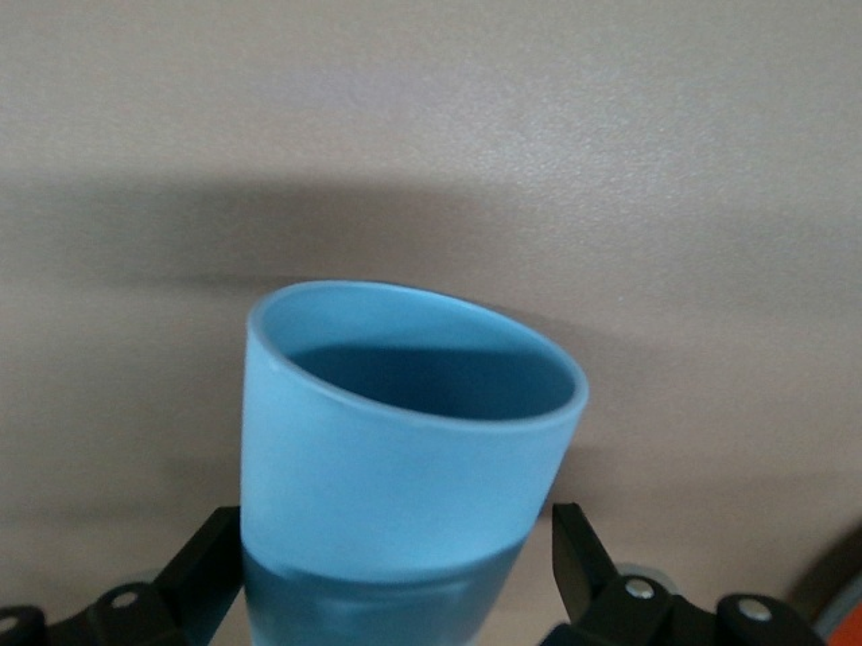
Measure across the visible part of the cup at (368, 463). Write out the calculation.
True span ≈ 7.3 cm
Endpoints: (241, 463), (559, 463)
Span in pixels = 559 − 241 = 318 px
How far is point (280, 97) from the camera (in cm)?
13.4
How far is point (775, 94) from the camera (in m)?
0.137
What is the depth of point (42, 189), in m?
0.138
